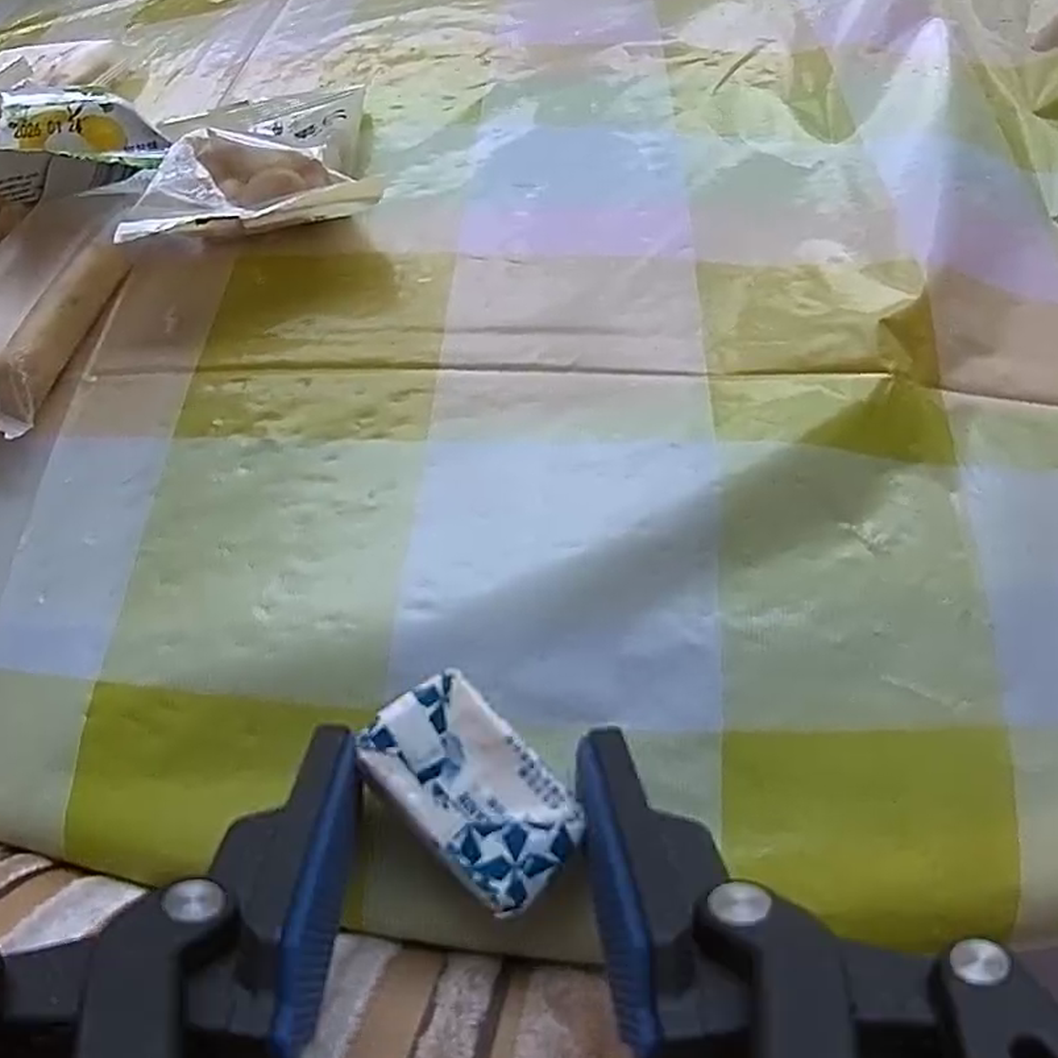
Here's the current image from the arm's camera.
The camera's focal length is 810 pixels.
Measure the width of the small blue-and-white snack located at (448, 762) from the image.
My estimate is 2.0 cm.
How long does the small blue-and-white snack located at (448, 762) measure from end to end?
About 3.5 cm, I think.
